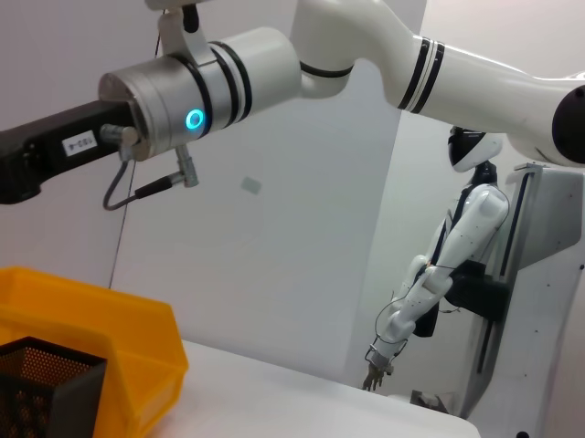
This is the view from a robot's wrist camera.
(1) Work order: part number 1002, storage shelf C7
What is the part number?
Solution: Part number 1002
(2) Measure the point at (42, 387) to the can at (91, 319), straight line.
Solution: Around 0.24m.
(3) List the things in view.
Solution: Robot arm, yellow bin, black mesh container, white table, humanoid robot
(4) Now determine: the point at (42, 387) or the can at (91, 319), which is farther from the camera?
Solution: The can.
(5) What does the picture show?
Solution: A white robot arm reaches over a white table with a yellow bin holding a black mesh container, while another robot stands in the background.
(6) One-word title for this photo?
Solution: Robots
